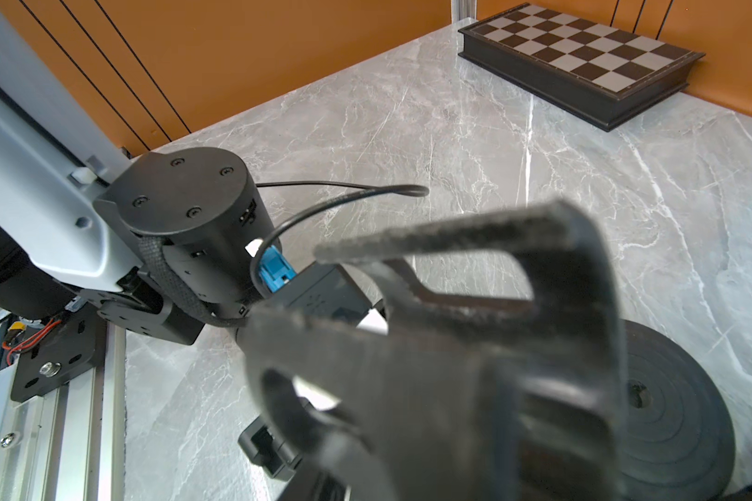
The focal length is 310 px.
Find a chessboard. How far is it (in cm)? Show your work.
Pixel: (543, 47)
Edge pixels: (464, 35), (667, 95)
Size in the image = √((667 - 464)² + (95 - 35)²) = 212 px
True size ≈ 31.5 cm
Distance from the camera = focal length × true size / size in the image = 310 × 31.5 / 212 = 46.1 cm
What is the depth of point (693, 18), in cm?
40.0
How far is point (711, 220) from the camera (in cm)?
29.1
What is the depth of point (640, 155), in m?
0.35
